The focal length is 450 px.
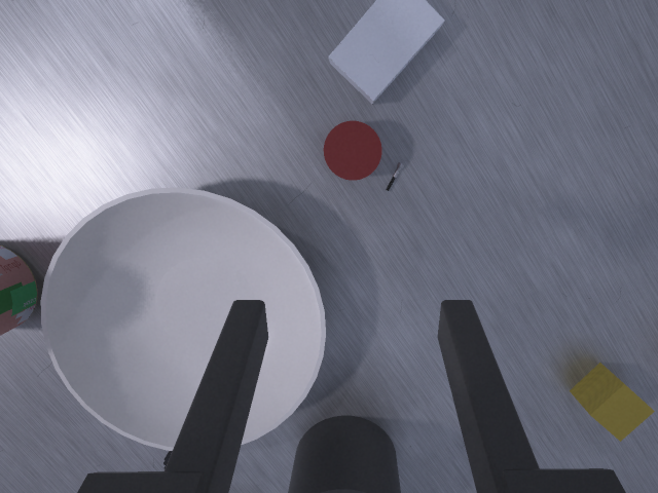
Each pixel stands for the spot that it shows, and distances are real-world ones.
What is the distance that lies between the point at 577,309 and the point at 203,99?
0.304 m

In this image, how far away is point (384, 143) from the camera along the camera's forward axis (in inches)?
12.04

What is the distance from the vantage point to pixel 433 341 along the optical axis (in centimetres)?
33.5

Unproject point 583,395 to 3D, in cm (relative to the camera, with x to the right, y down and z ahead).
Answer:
(18.8, 11.1, 32.3)

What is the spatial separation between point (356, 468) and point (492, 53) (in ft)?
0.936

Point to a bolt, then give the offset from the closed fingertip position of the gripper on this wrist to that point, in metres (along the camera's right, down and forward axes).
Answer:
[395, 176], offset (0.039, -0.069, 0.179)

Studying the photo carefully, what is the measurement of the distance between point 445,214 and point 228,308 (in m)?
0.170

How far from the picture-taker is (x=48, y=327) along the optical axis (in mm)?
300

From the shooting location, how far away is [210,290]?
33.2cm

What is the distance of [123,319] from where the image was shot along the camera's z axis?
0.334 meters

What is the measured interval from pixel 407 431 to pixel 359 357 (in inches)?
2.91

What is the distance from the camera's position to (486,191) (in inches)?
12.14

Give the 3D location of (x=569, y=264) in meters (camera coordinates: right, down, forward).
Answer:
(0.174, 0.013, 0.316)

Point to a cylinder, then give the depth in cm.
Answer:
(353, 150), 27.9 cm

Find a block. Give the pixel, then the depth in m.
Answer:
[385, 43], 0.270 m

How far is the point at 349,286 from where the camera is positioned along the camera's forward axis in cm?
32.9

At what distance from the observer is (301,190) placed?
0.316m

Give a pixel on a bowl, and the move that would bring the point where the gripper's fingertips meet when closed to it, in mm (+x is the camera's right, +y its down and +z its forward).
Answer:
(172, 307), offset (-119, 23, 209)
